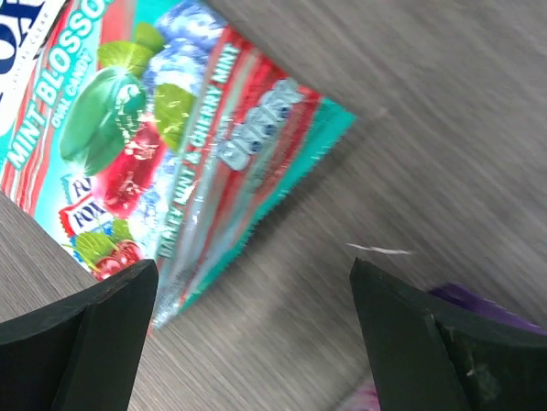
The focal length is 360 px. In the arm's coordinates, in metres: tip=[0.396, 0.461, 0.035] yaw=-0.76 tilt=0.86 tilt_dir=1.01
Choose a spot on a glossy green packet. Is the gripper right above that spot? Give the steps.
Glossy green packet: pixel (136, 124)
Going straight down, the gripper lands at: (260, 262)
Gap right in the picture ≈ -0.046 m
Gap up in the picture ≈ 0.058 m
Picture right, in the arm's axes = (cos(yaw), sin(yaw)) = (cos(-0.76), sin(-0.76)) = (0.725, -0.689)
Picture up, in the arm's axes = (-sin(yaw), cos(yaw)) = (0.689, 0.725)
Move = gap right × picture right + gap up × picture up = -0.046 × (0.725, -0.689) + 0.058 × (0.689, 0.725) = (0.007, 0.074) m
Target = tip + move = (0.396, 0.461) + (0.007, 0.074) = (0.403, 0.535) m
Length of the move = √(0.007² + 0.074²) = 0.074 m
Lined up (within 0.02 m)? 0.074 ≥ 0.02, so no
